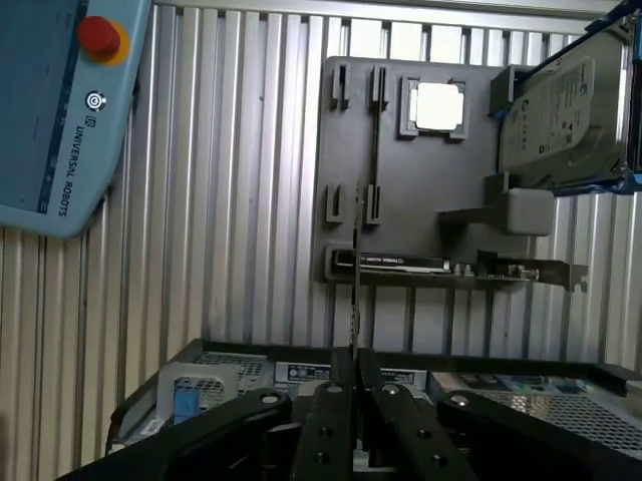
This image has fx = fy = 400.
Q: what is distance of the grey fixture tray near x=421, y=175 to the camera
A: 37.8 cm
Q: How far from the grey fixture tray near x=421, y=175 is the surface at x=620, y=33?
A: 17.5 cm
Q: Quick one: the surface at x=148, y=209 nearer the lens than the surface at x=122, y=426? True or false?
A: false
Q: Which is at less depth: the surface at x=620, y=33 or the surface at x=264, y=314?
A: the surface at x=620, y=33
Q: Let me know the depth of the surface at x=400, y=345.
A: 39.0 cm
